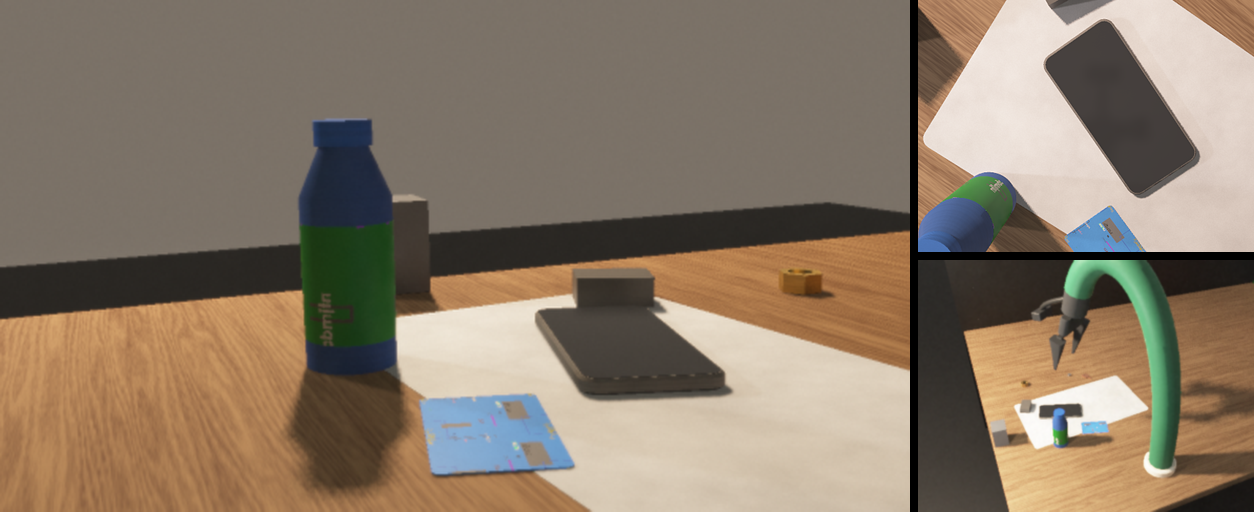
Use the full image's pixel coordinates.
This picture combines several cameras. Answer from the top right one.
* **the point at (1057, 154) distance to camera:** 14.2 in.
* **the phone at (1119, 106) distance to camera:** 13.5 in.
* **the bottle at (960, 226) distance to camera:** 10.3 in.
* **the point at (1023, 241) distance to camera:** 14.6 in.
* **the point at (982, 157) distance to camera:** 14.3 in.
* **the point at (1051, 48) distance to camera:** 13.7 in.
